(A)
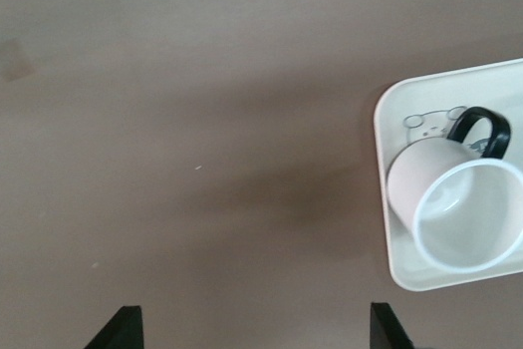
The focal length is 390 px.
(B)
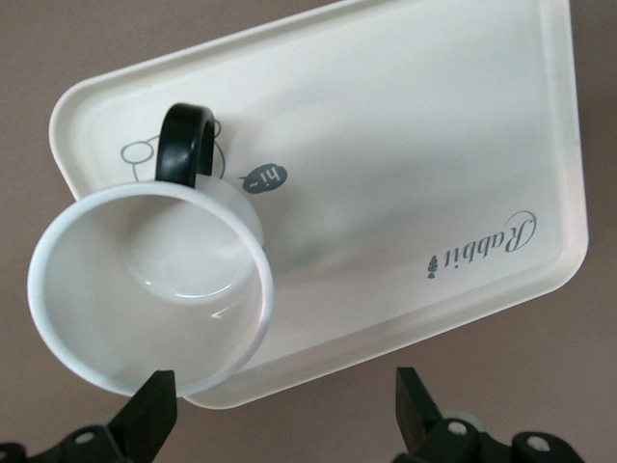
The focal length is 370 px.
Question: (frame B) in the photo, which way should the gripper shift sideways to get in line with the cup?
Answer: Left

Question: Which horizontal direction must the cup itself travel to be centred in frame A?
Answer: Left

